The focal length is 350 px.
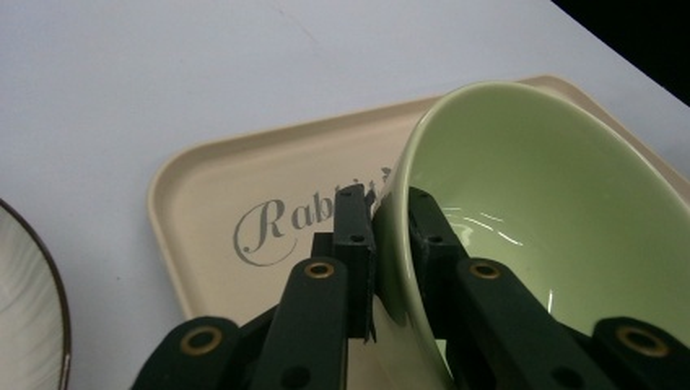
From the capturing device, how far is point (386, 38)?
312 mm

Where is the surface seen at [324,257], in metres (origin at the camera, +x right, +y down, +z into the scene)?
(-0.004, 0.013, 0.074)

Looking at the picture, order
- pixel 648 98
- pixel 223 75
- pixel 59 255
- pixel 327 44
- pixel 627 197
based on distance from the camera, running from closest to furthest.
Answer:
pixel 627 197
pixel 59 255
pixel 223 75
pixel 327 44
pixel 648 98

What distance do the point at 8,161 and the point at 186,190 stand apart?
7.4cm

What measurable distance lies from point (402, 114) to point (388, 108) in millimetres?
15

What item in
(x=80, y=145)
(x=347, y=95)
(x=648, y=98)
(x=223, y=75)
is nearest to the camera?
(x=80, y=145)

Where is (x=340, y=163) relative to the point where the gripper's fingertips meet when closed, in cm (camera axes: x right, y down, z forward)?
(-1.2, -2.6, 9.4)

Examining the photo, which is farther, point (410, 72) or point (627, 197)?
point (410, 72)

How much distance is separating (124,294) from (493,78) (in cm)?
32.7

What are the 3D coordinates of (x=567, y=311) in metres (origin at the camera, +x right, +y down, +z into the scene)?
(0.086, 0.045, 0.136)

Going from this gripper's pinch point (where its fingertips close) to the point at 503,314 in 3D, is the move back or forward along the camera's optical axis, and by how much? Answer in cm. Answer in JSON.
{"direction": "back", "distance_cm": 5.6}

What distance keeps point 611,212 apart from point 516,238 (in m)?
0.036

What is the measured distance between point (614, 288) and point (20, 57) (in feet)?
0.969

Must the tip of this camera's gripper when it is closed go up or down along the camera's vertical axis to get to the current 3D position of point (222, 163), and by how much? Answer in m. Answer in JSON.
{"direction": "up", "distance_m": 0.024}

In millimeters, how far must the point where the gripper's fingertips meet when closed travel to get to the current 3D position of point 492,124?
48

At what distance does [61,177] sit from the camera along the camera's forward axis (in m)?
0.157

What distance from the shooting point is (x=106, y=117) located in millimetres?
182

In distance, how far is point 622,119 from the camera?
354 mm

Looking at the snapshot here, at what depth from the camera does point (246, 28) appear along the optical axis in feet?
0.855

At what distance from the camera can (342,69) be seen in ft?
0.873

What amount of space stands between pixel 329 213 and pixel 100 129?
0.123 metres

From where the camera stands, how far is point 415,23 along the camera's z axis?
0.345m

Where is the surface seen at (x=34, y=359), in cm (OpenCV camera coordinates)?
(-9.9, 5.2, 11.2)

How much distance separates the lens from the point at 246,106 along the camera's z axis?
0.705ft

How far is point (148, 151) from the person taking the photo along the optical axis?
177 millimetres

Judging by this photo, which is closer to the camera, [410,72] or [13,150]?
[13,150]

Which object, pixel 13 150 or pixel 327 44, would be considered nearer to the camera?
pixel 13 150
